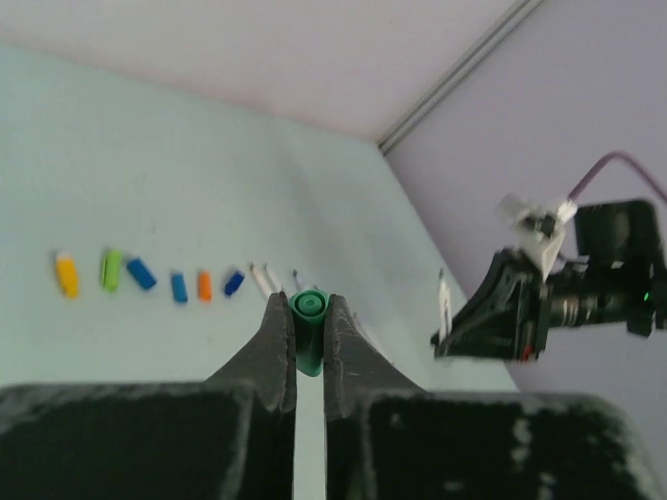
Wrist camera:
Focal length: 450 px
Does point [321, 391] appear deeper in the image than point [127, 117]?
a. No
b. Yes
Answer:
a
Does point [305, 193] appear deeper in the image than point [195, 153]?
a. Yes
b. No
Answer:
a
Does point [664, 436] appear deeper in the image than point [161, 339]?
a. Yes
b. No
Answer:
a
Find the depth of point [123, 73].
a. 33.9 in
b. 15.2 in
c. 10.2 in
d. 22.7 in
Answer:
d
